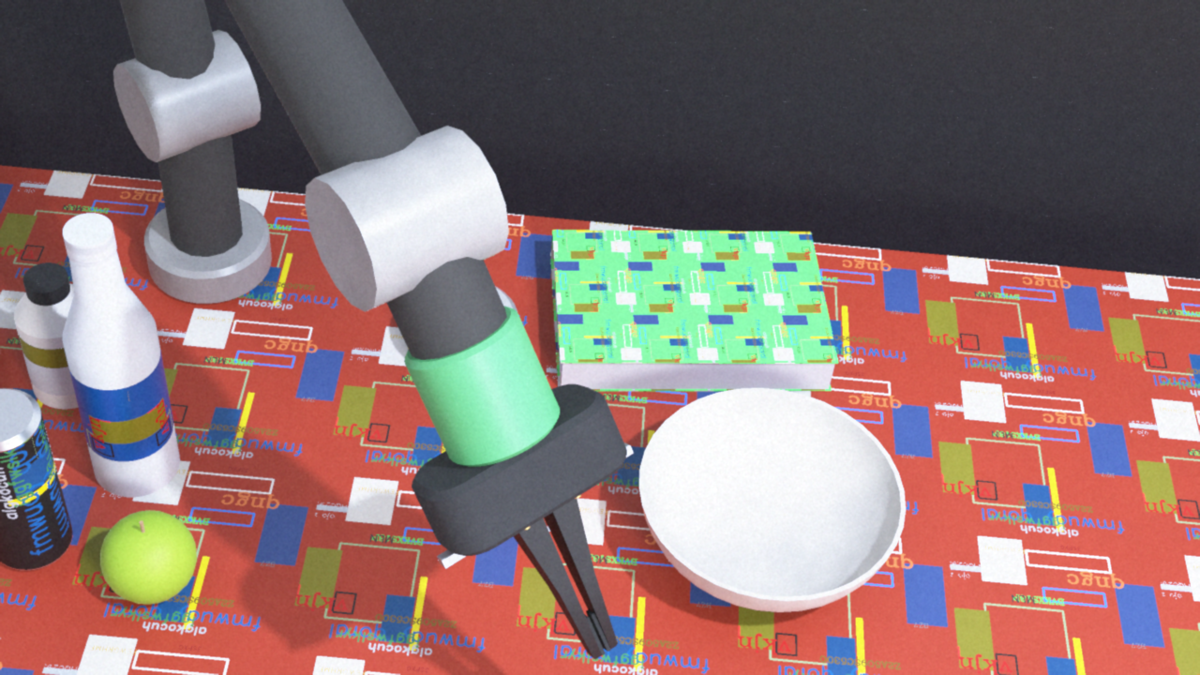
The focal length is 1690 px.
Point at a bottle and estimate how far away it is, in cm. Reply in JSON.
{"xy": [116, 367], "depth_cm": 109.3}
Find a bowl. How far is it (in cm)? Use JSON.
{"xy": [771, 499], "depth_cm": 122.3}
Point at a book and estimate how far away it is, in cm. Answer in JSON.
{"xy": [690, 310], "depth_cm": 130.7}
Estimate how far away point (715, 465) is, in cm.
122.6
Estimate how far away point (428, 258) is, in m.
0.858
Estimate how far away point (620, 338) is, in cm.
128.2
